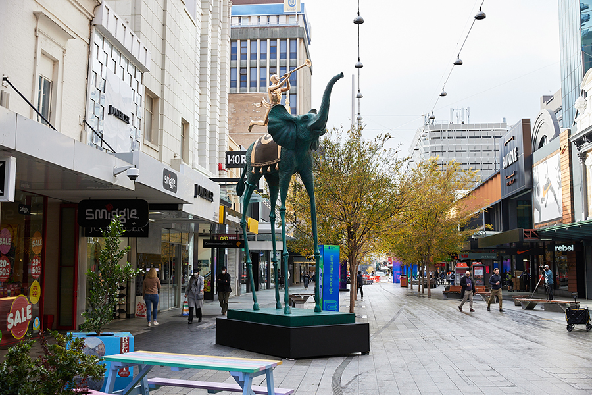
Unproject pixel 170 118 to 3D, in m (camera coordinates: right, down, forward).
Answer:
(-4.48, -2.79, 19.17)

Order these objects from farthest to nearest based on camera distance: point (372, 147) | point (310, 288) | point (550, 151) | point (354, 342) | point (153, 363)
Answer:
point (310, 288) > point (550, 151) > point (372, 147) > point (354, 342) > point (153, 363)

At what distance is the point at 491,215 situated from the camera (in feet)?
159

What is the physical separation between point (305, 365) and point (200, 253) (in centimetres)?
2082

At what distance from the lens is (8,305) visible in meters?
10.9

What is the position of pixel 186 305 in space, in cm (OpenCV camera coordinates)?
(-383, 376, 1888)

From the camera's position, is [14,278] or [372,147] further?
[372,147]

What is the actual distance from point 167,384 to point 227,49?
78.9 feet

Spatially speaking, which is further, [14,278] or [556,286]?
[556,286]

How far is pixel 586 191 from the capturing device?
91.0 feet

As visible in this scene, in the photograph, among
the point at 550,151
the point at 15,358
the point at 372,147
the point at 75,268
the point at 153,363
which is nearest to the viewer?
the point at 15,358

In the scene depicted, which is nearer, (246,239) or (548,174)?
(246,239)

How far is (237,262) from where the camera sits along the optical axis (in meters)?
33.2

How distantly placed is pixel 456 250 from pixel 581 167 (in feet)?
33.0

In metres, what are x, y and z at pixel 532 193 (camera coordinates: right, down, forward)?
(16.12, -0.25, 36.75)

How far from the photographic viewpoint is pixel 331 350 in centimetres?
964

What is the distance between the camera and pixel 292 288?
4622 cm

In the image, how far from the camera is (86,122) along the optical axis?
12.9 m

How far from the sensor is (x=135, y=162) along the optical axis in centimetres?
1041

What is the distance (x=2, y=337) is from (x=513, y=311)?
1893 cm

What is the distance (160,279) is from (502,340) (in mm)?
12403

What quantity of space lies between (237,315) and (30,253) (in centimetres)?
518

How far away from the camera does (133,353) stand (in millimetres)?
6090
